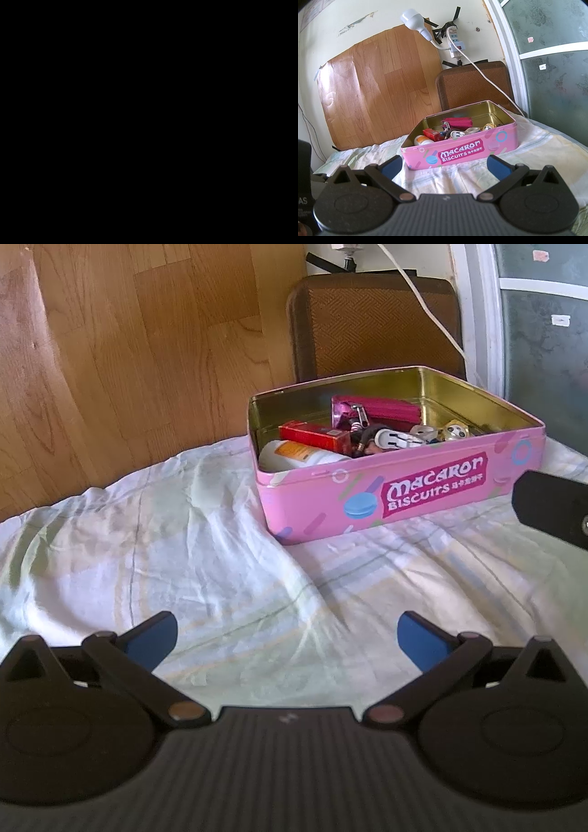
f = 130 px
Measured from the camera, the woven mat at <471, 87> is 58.1 centimeters away.
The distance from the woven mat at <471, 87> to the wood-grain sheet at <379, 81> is 42.5 centimeters.
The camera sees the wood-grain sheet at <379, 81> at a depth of 53.9 centimeters.
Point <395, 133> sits 63.1 centimeters from the camera.
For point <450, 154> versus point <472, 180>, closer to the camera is point <472, 180>.
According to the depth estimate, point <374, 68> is 51.9 centimeters from the camera.
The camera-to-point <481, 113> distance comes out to 56.9 centimeters.
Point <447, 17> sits 50.4 centimeters from the camera.
